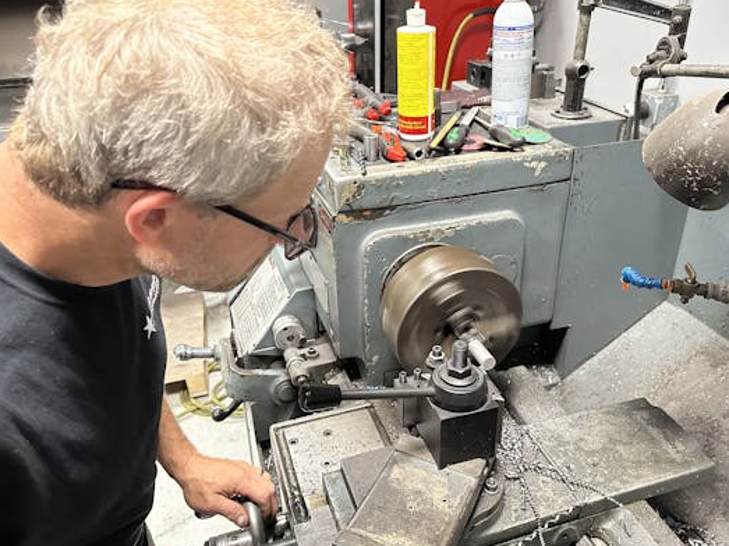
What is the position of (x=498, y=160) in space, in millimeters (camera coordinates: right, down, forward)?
(240, -200, 1115)

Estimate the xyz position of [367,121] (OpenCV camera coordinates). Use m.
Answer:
(0.01, -0.32, 1.33)

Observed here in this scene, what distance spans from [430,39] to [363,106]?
323 mm

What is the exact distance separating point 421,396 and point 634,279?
42 cm

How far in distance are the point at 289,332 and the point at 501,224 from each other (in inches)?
19.9

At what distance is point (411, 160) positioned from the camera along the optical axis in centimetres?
112

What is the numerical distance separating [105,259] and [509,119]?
850 millimetres

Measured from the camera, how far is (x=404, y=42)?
1131 millimetres

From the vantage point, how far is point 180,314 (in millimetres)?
2572

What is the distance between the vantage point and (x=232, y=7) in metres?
0.60

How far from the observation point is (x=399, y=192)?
1.08 metres

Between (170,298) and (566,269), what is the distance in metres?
1.90

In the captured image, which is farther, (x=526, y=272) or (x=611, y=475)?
(x=526, y=272)

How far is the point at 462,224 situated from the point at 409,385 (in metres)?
0.39

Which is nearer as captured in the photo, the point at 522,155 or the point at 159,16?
the point at 159,16

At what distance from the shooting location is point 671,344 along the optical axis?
4.33ft

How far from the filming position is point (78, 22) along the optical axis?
0.59 m

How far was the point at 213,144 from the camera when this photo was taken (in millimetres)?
570

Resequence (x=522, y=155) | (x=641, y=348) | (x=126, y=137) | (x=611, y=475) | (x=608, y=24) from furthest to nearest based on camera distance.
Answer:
(x=608, y=24), (x=641, y=348), (x=522, y=155), (x=611, y=475), (x=126, y=137)

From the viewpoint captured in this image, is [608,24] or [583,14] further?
[608,24]

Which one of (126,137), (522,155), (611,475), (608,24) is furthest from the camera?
(608,24)

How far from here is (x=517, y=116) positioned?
48.6 inches

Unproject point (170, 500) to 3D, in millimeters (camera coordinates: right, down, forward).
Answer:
(-593, 699, 1911)
